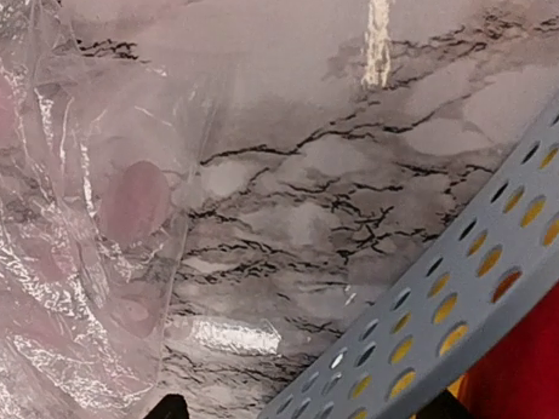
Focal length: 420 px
Operator: Estimate the extra distance from the camera to the point at (3, 112) compared with the point at (292, 17). (in inches)
Robot: 1.5 in
Operator: Estimate the distance from the camera to the point at (143, 212). (in inches)
Robot: 6.5 in
Operator: camera to the point at (165, 199) distance pls
(in inches)
Robot: 6.4 in
Operator: How far from the camera would you say the point at (206, 320) is in inches?
Robot: 6.7 in
Operator: Give me the range from the camera to the point at (119, 0). (in inches)
Robot: 5.8 in
Operator: Distance of the point at (269, 170) from the lens in inches?
Robot: 5.9 in
